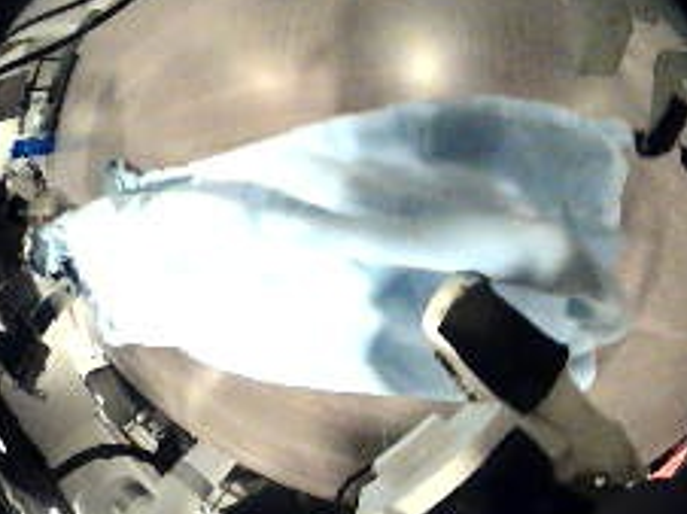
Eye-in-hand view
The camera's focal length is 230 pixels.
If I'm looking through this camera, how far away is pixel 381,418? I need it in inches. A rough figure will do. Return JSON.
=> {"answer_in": 6}
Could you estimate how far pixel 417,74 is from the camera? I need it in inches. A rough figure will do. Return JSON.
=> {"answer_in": 4}
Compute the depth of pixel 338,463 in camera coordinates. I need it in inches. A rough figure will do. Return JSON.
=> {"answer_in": 7}
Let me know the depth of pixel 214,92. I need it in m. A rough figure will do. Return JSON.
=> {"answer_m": 0.13}
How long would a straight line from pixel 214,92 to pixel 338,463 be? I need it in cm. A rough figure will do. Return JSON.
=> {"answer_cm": 34}
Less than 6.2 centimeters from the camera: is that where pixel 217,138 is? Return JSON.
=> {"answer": false}
